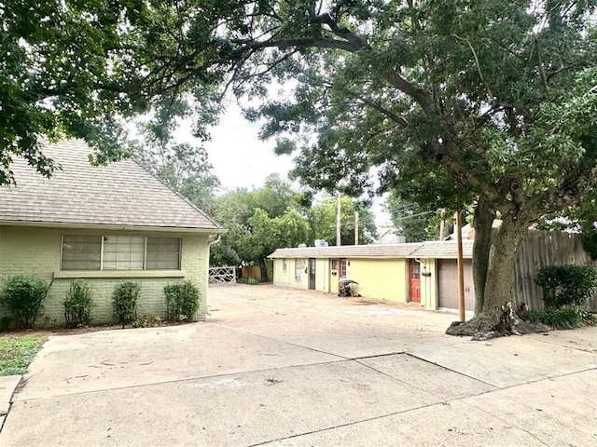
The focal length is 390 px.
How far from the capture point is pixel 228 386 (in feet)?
16.0

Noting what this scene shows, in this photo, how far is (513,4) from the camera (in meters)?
6.17

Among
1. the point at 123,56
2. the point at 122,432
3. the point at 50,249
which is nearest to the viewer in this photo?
the point at 122,432

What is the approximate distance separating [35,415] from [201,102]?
6539 mm

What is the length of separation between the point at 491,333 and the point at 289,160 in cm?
677

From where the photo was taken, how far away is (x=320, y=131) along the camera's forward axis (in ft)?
33.3

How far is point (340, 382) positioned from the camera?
510cm

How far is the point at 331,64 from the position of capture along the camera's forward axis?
928cm

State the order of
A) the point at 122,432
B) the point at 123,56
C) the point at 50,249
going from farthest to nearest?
the point at 50,249, the point at 123,56, the point at 122,432

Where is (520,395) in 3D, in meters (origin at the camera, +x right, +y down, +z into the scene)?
(2.74, 2.12, 4.79)

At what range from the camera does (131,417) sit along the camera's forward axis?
12.9 ft

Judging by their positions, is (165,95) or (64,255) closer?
(165,95)

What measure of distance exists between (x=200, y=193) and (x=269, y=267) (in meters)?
9.33

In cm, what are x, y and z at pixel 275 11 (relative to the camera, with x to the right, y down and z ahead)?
(-42, -395, 722)

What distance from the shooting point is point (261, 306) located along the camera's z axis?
16969mm

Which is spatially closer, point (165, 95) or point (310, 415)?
point (310, 415)

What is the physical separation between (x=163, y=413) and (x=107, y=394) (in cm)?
105

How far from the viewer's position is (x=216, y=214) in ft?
109

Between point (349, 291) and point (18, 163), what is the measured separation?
16.7 m

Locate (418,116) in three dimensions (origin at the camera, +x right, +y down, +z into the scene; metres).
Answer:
(2.43, -2.17, 7.88)

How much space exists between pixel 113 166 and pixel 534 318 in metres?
12.7

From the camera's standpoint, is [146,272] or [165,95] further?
[146,272]

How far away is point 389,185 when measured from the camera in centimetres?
1150
